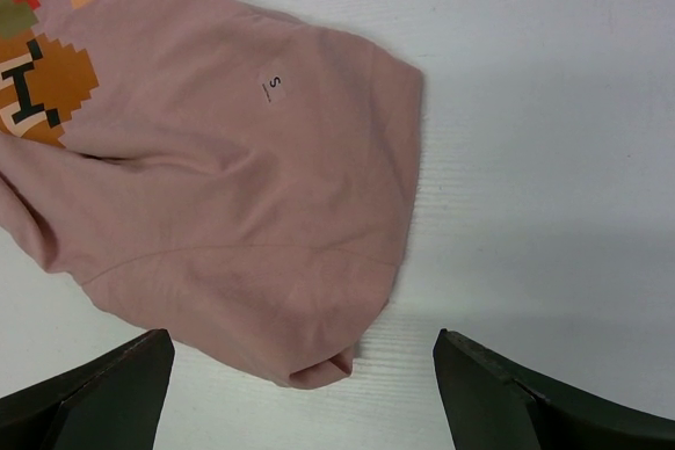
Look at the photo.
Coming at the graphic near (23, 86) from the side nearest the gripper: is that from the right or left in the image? right
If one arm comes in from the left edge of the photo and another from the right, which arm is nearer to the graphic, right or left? left
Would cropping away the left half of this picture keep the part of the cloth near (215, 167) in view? no
